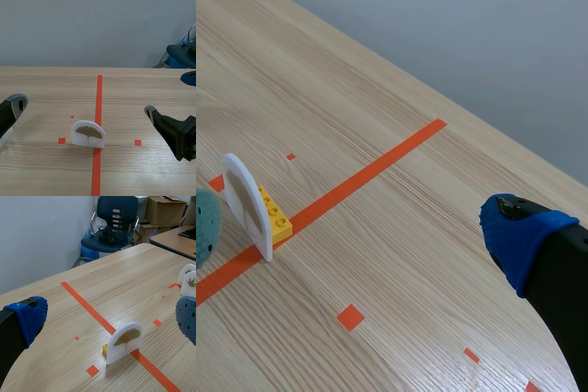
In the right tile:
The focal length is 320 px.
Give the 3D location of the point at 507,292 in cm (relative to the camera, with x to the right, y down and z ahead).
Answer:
(12.8, 10.6, 35.7)

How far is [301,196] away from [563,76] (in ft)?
3.03

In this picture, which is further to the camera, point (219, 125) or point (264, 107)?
point (264, 107)

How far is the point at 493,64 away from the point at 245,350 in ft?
3.10

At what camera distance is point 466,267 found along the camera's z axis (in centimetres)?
36.5

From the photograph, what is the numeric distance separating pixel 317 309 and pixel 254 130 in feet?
0.85

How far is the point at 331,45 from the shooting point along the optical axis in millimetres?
595

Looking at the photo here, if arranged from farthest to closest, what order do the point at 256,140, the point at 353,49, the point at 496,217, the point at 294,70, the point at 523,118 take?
the point at 523,118, the point at 353,49, the point at 294,70, the point at 256,140, the point at 496,217

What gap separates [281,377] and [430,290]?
161 millimetres

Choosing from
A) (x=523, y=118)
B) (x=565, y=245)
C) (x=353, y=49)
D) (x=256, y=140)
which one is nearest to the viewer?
(x=565, y=245)

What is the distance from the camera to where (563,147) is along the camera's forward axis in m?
1.20

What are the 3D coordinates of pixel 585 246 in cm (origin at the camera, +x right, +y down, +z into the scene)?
(4.4, 1.2, 7.5)

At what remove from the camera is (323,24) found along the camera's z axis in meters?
0.64

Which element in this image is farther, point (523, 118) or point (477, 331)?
point (523, 118)

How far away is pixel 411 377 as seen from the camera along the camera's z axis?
0.934 ft

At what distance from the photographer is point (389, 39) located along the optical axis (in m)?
0.89

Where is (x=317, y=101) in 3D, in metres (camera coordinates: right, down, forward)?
(-0.116, -0.147, 0.489)

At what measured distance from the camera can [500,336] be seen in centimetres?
32.5

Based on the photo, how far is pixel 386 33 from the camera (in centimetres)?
87.5

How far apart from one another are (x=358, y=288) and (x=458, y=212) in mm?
165

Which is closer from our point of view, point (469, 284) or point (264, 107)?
point (469, 284)

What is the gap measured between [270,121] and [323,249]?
0.704 ft

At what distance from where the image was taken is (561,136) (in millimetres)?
1149
